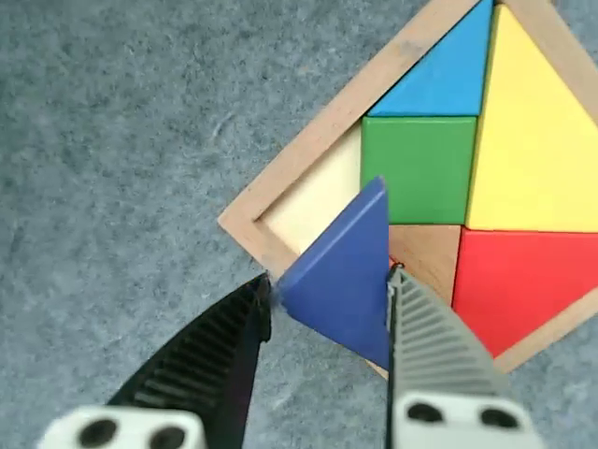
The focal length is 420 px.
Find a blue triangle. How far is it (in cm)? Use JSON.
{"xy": [443, 84], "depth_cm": 13.1}
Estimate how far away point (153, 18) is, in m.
0.140
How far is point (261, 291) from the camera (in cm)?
12.5
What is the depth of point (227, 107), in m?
0.147
